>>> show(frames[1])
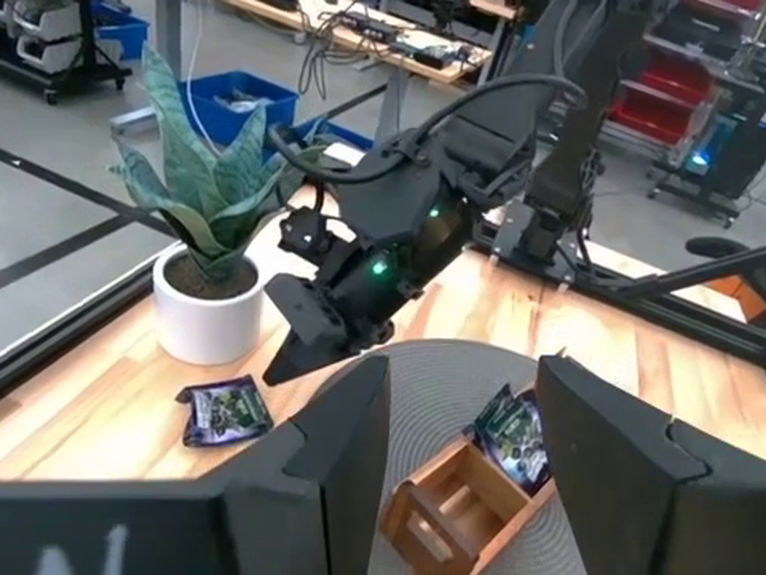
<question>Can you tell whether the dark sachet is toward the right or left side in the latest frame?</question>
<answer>left</answer>
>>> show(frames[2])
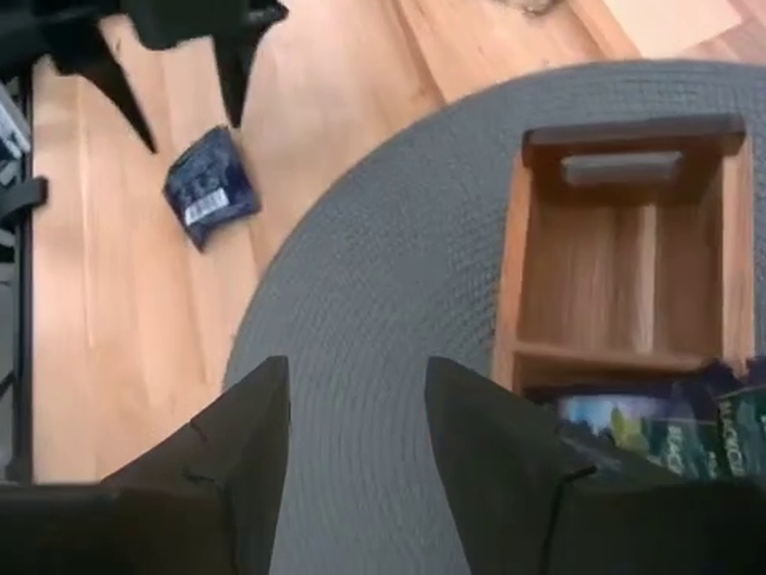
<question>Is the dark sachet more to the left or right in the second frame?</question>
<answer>left</answer>
